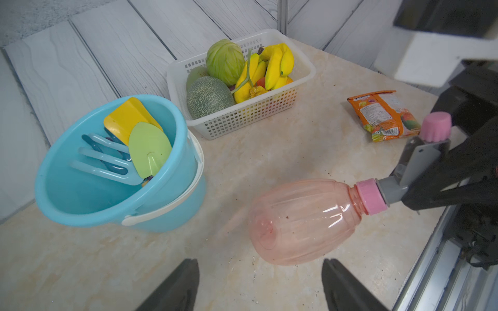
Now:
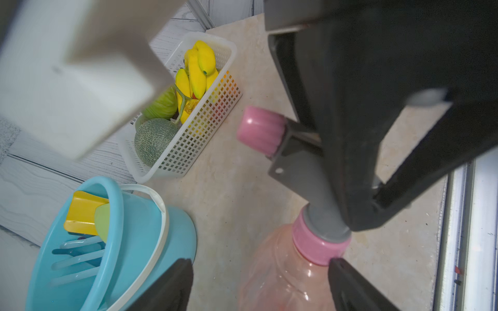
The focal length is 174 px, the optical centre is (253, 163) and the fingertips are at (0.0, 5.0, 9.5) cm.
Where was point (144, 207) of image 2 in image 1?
[188, 149]
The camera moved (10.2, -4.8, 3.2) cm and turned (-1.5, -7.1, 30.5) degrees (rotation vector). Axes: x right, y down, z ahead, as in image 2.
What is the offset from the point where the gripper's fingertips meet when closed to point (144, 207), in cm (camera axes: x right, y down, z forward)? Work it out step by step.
In image 1: (188, 149)
Lens distortion: small
Corrected for the turn = (188, 149) rotated by (1.5, 7.1, -30.5) degrees = (211, 173)
Disparity in x = 211 - 144 = 67 px
Pixels from centre = 211 - 253 = -42 px
Depth = (focal length * move right - pixels from centre * move ahead) / disparity = (174 * 10.2 - (-42) * 3.2) / 67 = (1774.8 - (-134.4)) / 67 = 1909.2 / 67 = 28.5 cm
Right of the camera ~ -18.0 cm
Down from the camera ~ 6.8 cm
Offset = (right, down, depth) - fingertips = (-18.0, 6.8, 28.5) - (0.0, 5.0, 9.5) = (-18.0, 1.8, 19.0) cm
Between the fingers? no
